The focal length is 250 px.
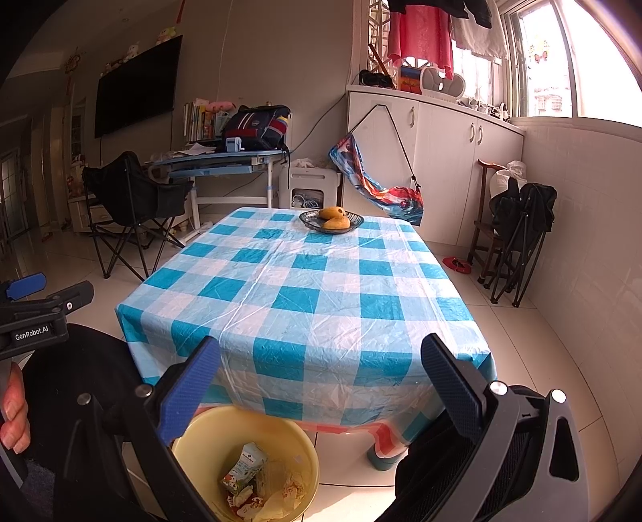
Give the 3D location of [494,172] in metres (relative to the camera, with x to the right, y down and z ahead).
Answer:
(1.068, -0.597, 1.156)

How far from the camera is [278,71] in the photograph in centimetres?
124.7

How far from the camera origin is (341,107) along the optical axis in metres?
1.34

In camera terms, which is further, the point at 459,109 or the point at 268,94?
the point at 268,94

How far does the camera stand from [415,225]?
1389mm

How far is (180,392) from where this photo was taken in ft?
0.21

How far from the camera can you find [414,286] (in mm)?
354

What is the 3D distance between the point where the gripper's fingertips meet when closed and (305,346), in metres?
0.12

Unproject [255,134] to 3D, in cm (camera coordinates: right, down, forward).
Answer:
(-33.0, -68.1, 108.0)

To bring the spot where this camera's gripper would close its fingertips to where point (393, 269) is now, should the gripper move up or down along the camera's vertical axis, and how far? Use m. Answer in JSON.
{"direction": "up", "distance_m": 0.036}

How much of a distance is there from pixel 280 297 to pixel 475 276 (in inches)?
55.42

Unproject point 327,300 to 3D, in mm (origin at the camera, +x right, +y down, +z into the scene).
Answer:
(8, 40, 317)

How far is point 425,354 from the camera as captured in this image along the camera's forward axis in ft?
0.35

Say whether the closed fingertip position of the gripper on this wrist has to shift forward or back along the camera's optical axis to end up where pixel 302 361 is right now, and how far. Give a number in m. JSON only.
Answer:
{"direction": "forward", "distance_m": 0.107}

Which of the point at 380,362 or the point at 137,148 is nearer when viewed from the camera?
the point at 380,362

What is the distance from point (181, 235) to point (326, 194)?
1.06 m

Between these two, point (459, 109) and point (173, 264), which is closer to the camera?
point (173, 264)

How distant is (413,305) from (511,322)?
1.05 metres

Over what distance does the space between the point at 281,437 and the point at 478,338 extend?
342mm

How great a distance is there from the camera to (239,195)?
1648 millimetres

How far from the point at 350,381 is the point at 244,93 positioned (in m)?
1.82

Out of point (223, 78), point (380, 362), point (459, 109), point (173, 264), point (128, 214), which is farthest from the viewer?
point (223, 78)

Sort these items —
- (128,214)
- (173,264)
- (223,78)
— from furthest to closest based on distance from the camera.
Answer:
1. (223,78)
2. (128,214)
3. (173,264)

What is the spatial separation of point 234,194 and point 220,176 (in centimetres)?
18.2

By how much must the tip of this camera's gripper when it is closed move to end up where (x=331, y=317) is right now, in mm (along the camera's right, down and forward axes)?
(11, 19, 157)

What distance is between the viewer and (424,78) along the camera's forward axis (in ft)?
3.87

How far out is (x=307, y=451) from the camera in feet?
0.92
